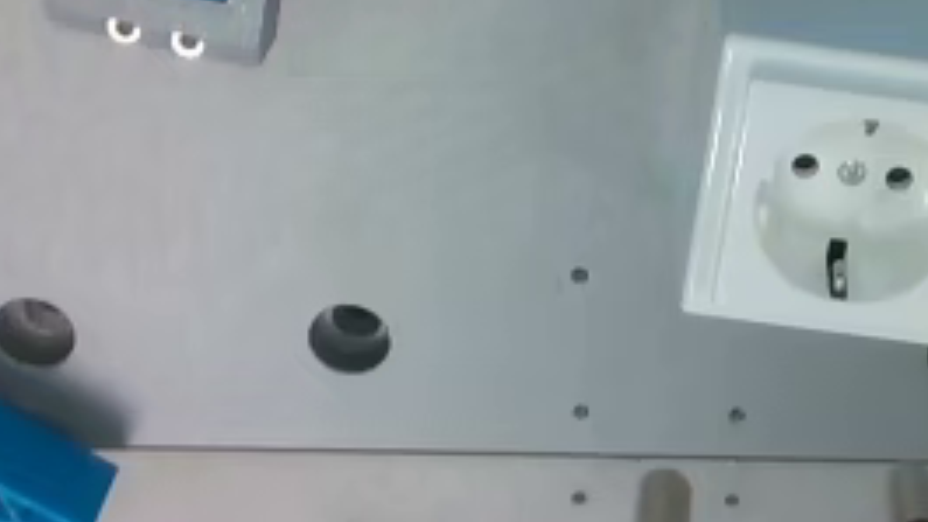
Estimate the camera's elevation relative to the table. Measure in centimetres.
41.4 cm
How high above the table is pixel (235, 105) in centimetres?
0.0 cm
